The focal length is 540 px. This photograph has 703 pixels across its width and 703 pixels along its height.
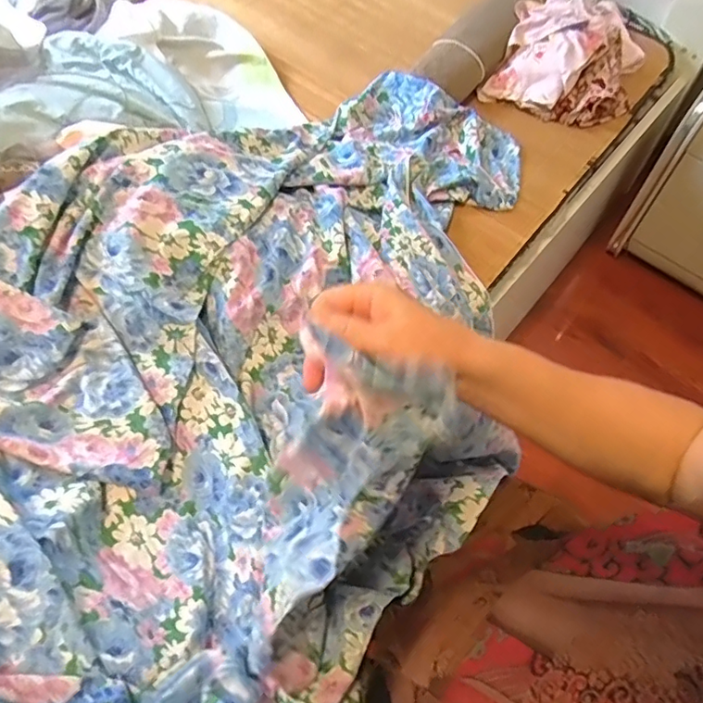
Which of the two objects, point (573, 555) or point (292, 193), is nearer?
point (573, 555)

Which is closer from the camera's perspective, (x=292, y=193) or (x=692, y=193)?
(x=292, y=193)

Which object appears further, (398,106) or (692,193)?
(692,193)

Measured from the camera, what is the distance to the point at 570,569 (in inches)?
12.42

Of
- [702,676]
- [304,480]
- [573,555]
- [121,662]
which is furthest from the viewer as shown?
[121,662]

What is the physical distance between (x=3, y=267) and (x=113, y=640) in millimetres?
483

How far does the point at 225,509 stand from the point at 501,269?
56.5 centimetres

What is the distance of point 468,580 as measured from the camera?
425mm

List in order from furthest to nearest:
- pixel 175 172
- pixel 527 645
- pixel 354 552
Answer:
pixel 175 172, pixel 354 552, pixel 527 645

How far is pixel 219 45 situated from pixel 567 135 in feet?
2.336

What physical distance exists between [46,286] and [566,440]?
67.6 cm

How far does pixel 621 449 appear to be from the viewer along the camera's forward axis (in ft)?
1.230

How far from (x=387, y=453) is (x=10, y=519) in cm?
42.2

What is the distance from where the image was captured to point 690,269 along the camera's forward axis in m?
1.318

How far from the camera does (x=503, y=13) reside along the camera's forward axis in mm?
1135

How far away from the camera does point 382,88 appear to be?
1.059m

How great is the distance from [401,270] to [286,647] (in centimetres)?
52.7

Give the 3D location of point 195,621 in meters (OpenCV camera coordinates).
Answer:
(-0.169, 0.298, 0.600)

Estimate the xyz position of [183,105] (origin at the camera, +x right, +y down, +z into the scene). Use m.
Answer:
(-0.273, -0.406, 0.949)

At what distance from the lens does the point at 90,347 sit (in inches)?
30.16

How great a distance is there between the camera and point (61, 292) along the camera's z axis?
0.752 metres

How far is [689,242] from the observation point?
1.276m

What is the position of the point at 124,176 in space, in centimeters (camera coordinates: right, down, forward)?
(-31.0, -24.0, 79.3)
